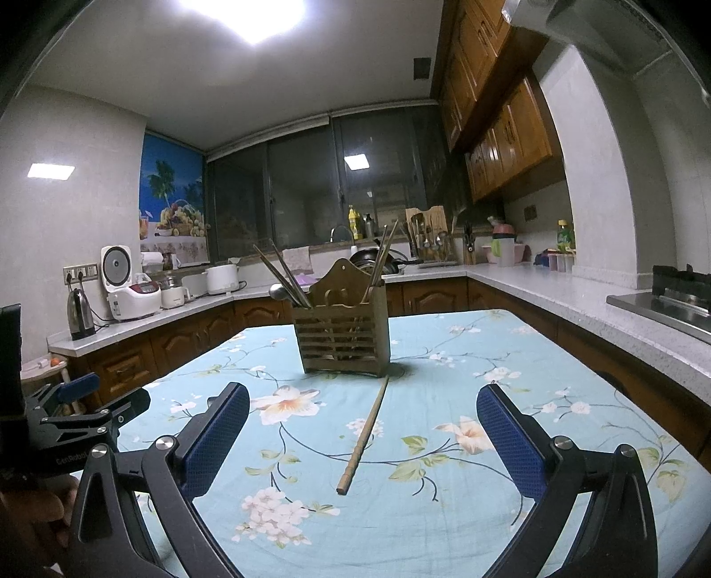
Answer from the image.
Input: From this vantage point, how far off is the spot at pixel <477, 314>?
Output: about 0.644 m
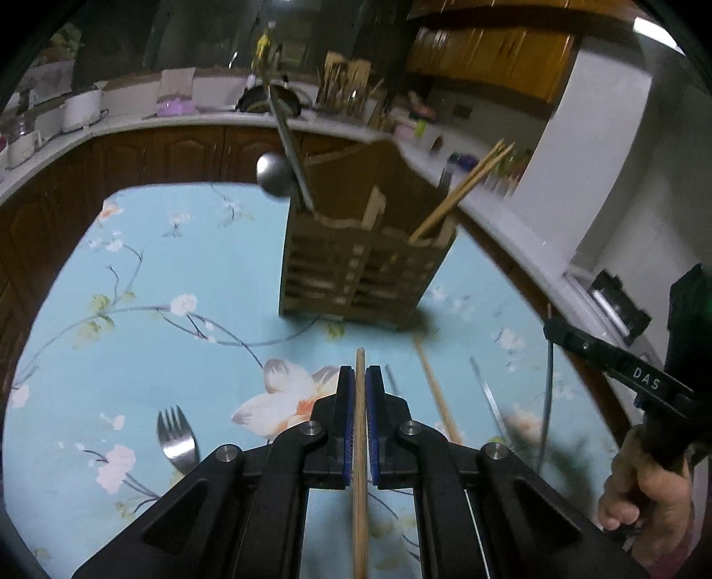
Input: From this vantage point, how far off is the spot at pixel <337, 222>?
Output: about 0.229 m
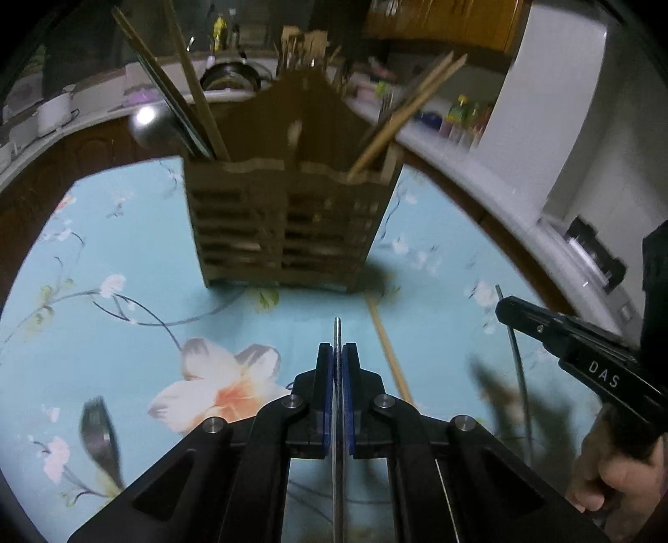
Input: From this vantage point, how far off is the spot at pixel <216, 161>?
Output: about 0.146 m
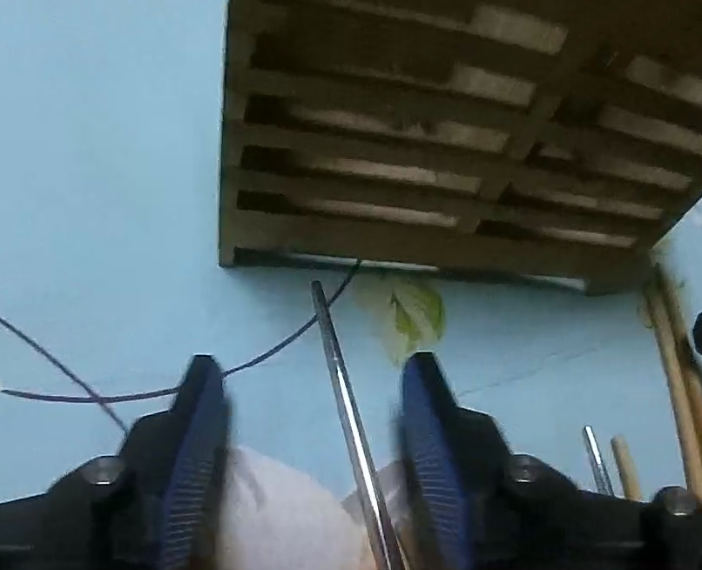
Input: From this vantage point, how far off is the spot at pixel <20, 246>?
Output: about 0.156 m
